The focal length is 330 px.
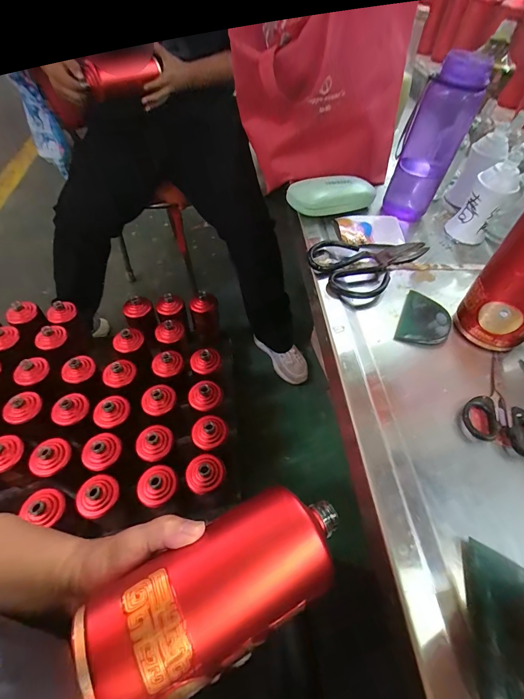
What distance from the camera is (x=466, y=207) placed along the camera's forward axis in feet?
1.59

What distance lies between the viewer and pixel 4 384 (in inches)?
31.92

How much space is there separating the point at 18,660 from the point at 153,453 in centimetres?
57.1

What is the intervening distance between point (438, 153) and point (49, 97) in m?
0.79

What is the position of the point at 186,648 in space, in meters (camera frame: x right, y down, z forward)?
(-0.045, 0.178, 0.197)

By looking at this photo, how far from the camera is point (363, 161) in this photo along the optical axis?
571mm

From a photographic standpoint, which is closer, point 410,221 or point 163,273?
point 410,221

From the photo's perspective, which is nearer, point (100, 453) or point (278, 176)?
point (278, 176)

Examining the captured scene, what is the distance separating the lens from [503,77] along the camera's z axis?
0.57 m

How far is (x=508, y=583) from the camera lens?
0.772ft

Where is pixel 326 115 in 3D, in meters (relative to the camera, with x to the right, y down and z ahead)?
(0.095, -0.348, 0.493)

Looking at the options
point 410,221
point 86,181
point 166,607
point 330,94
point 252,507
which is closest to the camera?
point 166,607

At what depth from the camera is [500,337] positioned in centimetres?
36.5

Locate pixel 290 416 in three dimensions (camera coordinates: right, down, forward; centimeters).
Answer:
(9.3, 21.6, 106.5)

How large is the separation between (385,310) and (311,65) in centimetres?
36.5

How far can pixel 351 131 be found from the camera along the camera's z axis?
522 mm

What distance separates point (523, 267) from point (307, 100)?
351mm

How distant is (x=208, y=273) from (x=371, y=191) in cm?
97.0

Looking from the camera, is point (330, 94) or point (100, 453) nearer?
point (330, 94)

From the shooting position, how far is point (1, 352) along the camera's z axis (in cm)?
82.8

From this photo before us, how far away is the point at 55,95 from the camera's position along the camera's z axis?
0.67 m

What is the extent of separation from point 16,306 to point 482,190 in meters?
1.03

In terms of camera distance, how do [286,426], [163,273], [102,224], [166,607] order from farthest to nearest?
1. [163,273]
2. [286,426]
3. [102,224]
4. [166,607]
